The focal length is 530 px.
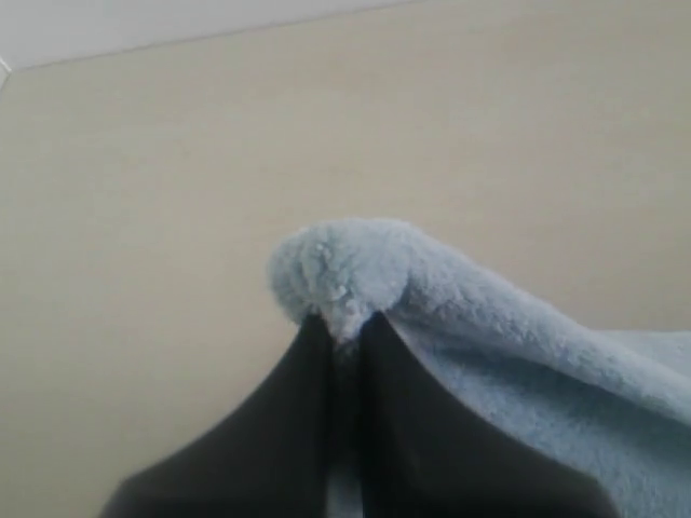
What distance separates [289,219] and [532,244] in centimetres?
18.4

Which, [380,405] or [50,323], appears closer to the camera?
[380,405]

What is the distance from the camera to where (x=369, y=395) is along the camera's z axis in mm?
89

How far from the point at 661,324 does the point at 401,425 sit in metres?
0.306

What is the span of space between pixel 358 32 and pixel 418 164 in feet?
0.626

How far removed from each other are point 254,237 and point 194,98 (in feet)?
0.651

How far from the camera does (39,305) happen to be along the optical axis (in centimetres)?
43.1

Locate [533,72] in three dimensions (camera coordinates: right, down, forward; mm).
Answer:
(162, -138, 456)

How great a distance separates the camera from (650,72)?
0.424 metres

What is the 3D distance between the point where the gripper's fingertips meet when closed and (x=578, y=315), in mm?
258

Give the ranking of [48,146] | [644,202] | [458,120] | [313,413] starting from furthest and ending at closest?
[48,146] → [458,120] → [644,202] → [313,413]

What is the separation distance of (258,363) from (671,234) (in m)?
0.282

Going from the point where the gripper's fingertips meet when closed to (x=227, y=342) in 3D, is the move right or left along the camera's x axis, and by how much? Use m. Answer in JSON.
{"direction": "left", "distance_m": 0.083}

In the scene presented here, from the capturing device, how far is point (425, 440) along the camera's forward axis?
0.067 m

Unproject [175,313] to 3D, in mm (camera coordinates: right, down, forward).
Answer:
(-125, 59, 397)

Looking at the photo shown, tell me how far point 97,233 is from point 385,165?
25.4 cm

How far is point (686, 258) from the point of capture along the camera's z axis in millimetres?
336

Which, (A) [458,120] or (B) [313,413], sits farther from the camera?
(A) [458,120]

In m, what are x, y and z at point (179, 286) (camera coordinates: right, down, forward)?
(-0.126, 0.040, 0.410)

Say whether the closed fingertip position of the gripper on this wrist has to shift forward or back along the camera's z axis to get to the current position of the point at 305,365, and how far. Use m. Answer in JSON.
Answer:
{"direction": "back", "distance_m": 0.029}

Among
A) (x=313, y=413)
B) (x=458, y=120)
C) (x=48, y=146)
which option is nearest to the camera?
(x=313, y=413)

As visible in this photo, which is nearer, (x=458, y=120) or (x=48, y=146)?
(x=458, y=120)

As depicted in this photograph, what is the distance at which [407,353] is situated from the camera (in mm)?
96

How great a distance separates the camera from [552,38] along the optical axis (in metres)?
0.474

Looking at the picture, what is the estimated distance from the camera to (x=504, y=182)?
399mm

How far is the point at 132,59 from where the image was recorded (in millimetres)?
603

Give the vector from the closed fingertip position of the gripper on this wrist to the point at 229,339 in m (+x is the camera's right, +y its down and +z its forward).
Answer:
(-0.082, 0.042, 0.255)
